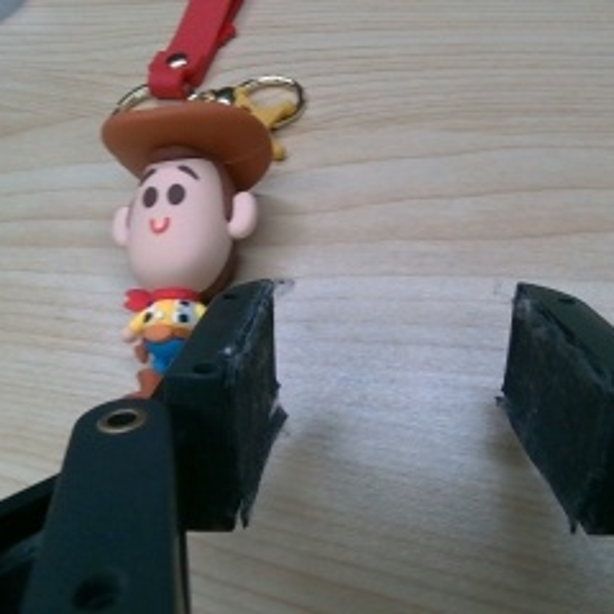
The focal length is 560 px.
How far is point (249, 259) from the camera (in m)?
0.145
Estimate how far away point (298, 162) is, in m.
0.162
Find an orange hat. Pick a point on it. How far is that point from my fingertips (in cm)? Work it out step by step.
Where the fingertips would meet: at (390, 339), depth ~ 11.2 cm
Orange hat: at (213, 129), depth ~ 13.0 cm
Forward = object depth - fingertip depth = 13.0 - 11.2 = 1.8 cm
Right of the fingertips ~ -4.0 cm
Down from the fingertips ~ -4.8 cm
Straight-line distance = sqrt(forward**2 + right**2 + down**2) = sqrt(1.8**2 + (-4.0)**2 + (-4.8)**2) = 6.5 cm
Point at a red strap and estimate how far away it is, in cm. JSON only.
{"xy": [205, 29], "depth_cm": 19.2}
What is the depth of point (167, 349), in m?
0.122
